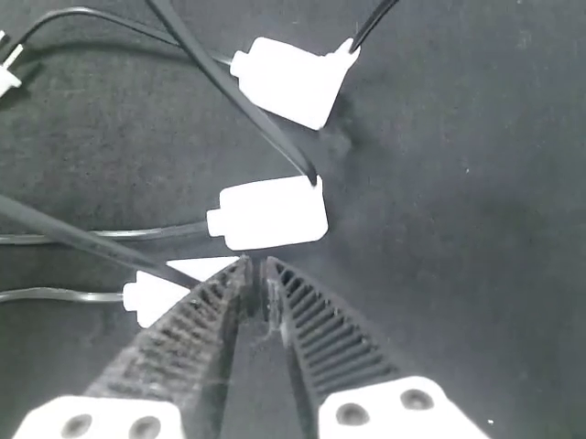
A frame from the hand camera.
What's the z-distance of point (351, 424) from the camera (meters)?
0.075 meters

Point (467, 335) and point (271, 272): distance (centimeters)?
12.8 centimeters

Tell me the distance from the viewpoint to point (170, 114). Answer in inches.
8.5 inches

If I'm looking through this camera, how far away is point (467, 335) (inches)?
8.0 inches

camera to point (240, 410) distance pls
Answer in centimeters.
19.6 centimeters

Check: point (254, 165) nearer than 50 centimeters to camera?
Yes

